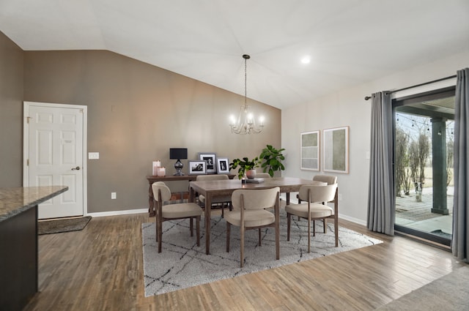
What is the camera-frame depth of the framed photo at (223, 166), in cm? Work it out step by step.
Opposite edges: (223, 157), (223, 173)
Physical span across the line of sight ≈ 36.1 cm
Span in the image = 173 − 157 = 16 px
Focal length ≈ 230 px
Depth = focal length × physical span ÷ span in the image = 230 × 36.1 ÷ 16 = 518.9 cm
